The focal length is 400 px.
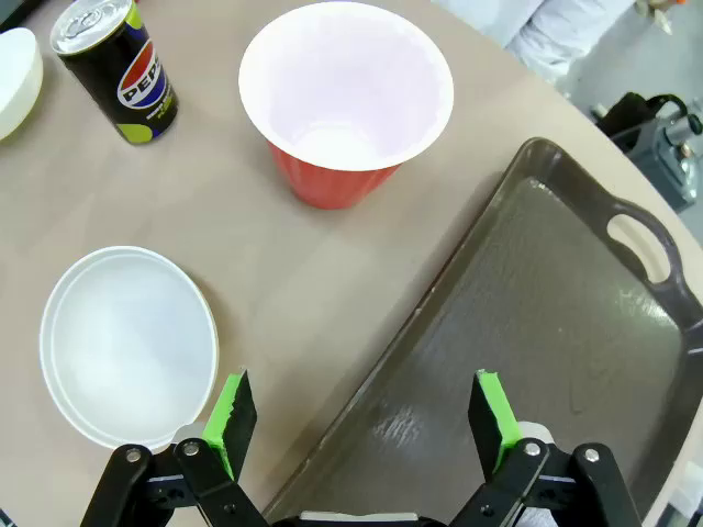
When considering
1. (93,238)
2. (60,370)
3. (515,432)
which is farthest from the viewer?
(93,238)

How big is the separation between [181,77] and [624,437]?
0.464m

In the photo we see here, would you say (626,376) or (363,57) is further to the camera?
(626,376)

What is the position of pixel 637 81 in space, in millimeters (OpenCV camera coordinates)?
(1346, -913, 1416)

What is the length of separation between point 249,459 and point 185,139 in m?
0.223

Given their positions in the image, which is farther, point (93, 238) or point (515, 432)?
point (93, 238)

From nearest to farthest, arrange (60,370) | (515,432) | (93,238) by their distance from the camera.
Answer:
(515,432), (60,370), (93,238)

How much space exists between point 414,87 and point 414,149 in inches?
2.24

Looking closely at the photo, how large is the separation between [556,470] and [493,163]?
247 mm

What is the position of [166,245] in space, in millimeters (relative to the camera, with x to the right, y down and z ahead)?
(-126, -18, 244)

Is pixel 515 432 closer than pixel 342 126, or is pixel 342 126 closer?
pixel 515 432

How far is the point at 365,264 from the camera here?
0.258m

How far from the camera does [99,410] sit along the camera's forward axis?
20.8 centimetres

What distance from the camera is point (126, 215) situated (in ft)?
0.796

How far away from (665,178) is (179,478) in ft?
4.778

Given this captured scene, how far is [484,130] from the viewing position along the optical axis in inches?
11.38

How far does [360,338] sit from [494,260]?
10.9 cm

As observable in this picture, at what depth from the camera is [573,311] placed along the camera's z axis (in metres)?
0.272

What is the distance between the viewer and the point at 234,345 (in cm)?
24.0

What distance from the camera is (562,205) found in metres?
0.286

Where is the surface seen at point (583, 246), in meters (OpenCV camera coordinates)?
(0.181, -0.020, 0.282)

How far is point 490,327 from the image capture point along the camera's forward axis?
261 mm

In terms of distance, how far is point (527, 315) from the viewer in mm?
266
